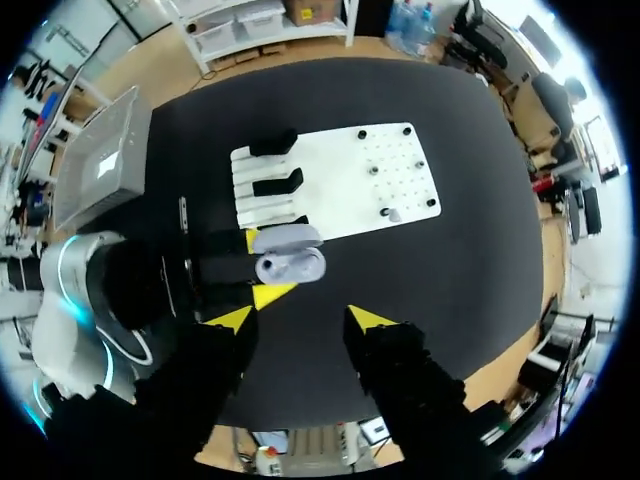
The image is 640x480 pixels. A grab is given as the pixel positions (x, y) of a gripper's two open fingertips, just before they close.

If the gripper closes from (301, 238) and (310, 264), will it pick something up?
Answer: No

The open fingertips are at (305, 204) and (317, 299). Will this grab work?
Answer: Yes

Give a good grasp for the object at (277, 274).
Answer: [[270, 294], [320, 221]]

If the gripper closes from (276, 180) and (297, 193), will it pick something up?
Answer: No

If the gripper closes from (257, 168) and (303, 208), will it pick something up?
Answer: No

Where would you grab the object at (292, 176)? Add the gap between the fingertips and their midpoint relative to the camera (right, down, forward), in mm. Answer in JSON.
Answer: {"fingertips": [[277, 173], [282, 203]], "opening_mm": 42, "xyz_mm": [-37, -59, 274]}

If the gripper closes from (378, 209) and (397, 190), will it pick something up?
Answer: No

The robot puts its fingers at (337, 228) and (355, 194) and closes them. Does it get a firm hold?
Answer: No

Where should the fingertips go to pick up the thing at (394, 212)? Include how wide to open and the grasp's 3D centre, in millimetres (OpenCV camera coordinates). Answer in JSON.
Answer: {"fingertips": [[376, 233], [393, 202]], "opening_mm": 51, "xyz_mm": [105, -21, 272]}

